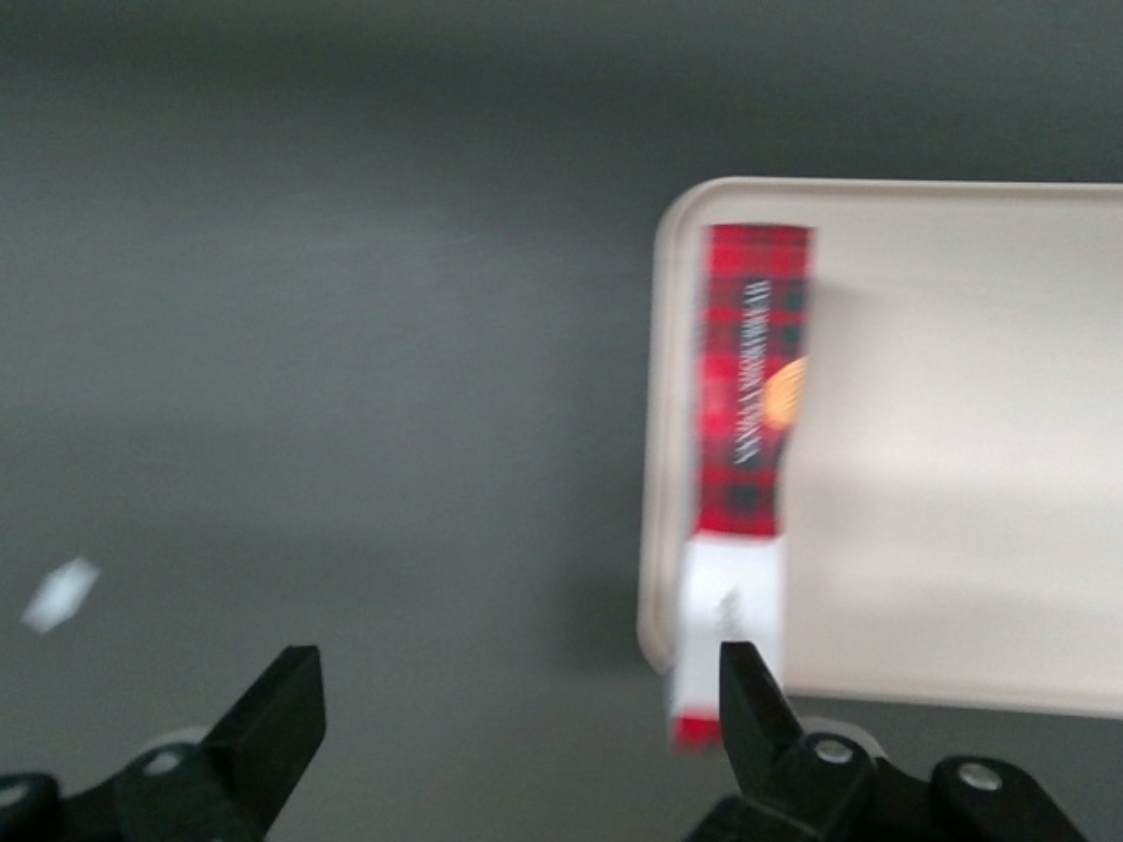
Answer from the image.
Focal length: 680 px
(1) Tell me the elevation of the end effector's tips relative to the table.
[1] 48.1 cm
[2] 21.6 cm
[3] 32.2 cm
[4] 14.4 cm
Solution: [2] 21.6 cm
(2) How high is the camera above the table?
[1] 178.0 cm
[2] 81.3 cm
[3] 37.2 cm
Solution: [3] 37.2 cm
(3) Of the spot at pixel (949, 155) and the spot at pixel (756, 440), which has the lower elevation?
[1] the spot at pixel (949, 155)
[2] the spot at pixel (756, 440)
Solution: [1] the spot at pixel (949, 155)
